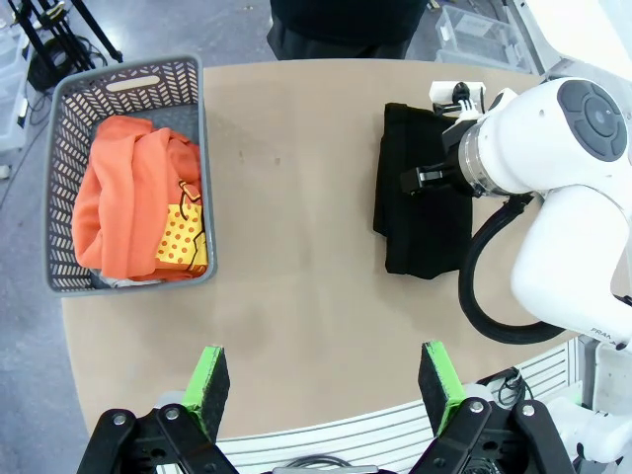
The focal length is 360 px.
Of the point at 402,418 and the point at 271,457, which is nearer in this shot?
the point at 271,457

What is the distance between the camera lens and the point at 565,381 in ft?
2.383

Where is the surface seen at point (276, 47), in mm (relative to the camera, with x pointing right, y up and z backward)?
(-99, 492, -829)

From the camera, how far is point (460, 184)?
1.311 feet

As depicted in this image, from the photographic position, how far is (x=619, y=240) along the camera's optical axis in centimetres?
19.8

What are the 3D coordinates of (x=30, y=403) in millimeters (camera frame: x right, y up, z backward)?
(-1299, -753, -1113)

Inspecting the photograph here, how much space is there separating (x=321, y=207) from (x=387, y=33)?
18.49 inches

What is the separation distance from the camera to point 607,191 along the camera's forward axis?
0.206 m

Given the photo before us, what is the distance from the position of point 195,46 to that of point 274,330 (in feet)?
5.066

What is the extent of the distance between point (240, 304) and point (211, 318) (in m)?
0.047

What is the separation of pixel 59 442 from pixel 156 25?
2.085m

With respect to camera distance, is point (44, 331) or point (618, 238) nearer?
point (618, 238)

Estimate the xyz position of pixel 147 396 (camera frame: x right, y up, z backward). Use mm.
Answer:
(-252, -238, -458)

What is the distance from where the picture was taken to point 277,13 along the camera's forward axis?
689 mm

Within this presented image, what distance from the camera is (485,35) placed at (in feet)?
5.938

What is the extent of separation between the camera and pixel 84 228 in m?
0.335

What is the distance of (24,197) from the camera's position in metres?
1.254

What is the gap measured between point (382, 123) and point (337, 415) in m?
0.478

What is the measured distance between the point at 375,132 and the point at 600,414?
0.827 meters

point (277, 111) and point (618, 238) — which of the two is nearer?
point (618, 238)

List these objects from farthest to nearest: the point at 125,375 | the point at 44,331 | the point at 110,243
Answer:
the point at 44,331, the point at 125,375, the point at 110,243

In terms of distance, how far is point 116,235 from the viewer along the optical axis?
31.4 cm

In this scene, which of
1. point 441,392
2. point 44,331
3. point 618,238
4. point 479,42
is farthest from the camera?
point 479,42
